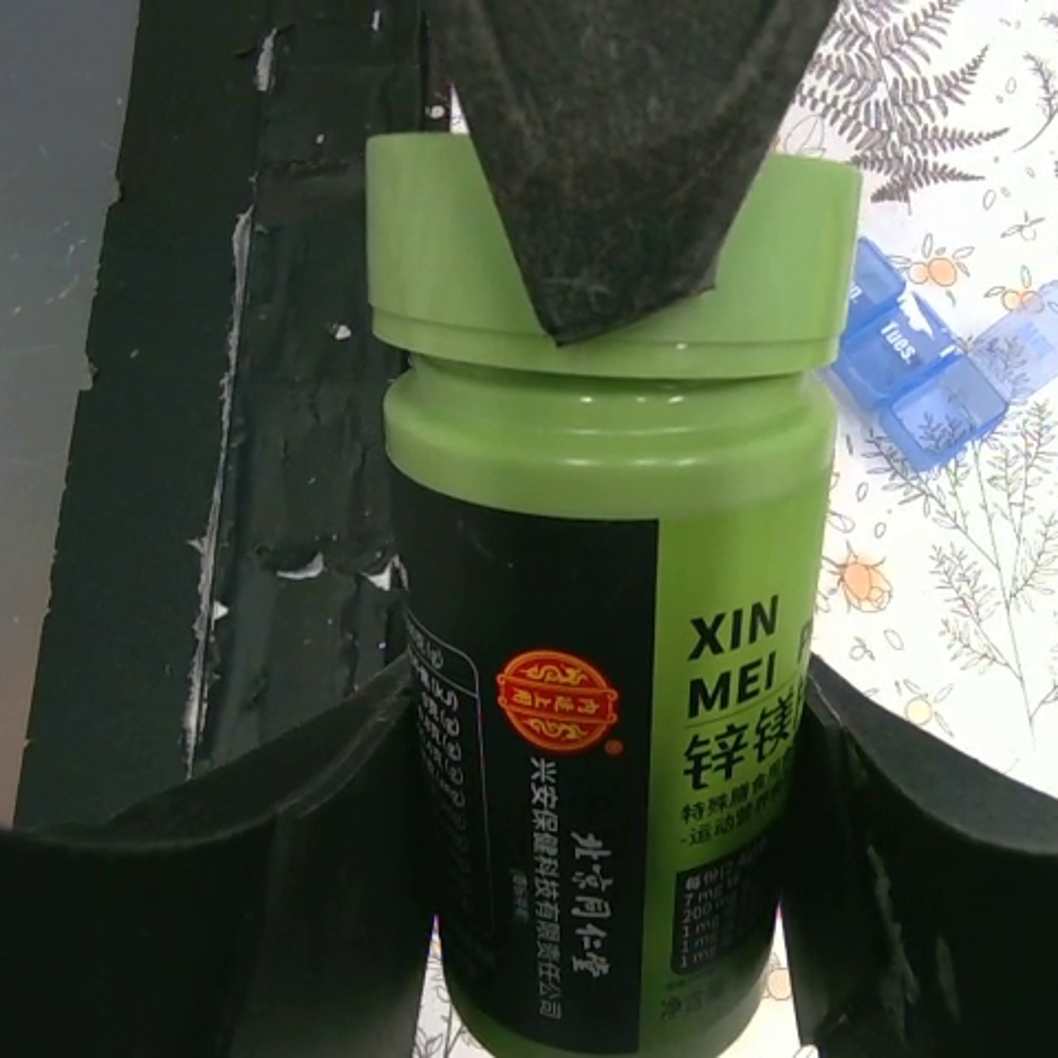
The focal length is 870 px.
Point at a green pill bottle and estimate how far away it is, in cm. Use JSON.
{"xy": [611, 497], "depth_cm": 7.6}
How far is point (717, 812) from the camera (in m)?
0.094
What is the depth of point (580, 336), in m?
0.068
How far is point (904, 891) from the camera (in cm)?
7.4
